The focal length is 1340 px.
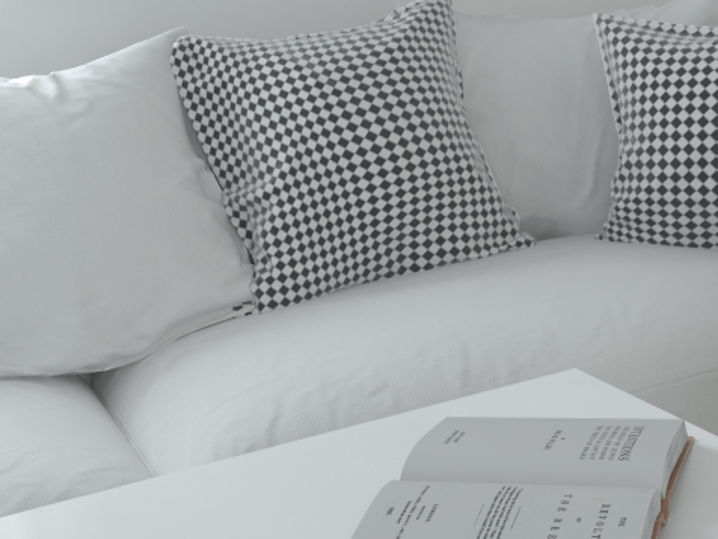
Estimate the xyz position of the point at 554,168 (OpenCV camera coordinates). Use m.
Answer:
(0.34, -0.18, 2.33)

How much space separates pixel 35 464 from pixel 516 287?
764mm

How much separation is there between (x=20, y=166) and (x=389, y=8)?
100 cm

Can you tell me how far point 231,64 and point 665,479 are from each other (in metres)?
1.30

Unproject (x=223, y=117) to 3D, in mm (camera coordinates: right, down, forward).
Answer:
(-225, -254, 2214)

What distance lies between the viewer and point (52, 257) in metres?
1.99

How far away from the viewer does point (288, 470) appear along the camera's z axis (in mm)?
1311

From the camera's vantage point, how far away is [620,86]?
220 centimetres

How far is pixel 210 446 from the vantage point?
1698mm

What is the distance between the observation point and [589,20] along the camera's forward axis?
241cm

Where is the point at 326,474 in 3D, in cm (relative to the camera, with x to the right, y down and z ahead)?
(-3, 19, 129)

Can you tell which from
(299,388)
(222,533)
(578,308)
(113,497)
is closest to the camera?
(222,533)

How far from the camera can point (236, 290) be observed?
2.09 meters

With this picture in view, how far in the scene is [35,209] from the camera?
2011mm

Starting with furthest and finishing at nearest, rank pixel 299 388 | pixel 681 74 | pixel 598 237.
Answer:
pixel 598 237, pixel 681 74, pixel 299 388

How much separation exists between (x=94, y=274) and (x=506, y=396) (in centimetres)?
80

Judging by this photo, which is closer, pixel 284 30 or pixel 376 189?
pixel 376 189

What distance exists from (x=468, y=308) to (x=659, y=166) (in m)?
0.43

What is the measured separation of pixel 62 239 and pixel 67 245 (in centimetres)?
1

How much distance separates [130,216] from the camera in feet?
6.69

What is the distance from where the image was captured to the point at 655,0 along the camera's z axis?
297 centimetres
